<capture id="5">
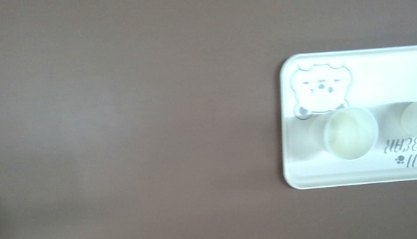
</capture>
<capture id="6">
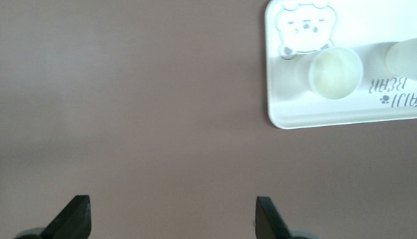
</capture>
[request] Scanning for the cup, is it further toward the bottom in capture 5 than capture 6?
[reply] yes
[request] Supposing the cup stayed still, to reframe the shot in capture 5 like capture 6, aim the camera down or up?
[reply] down
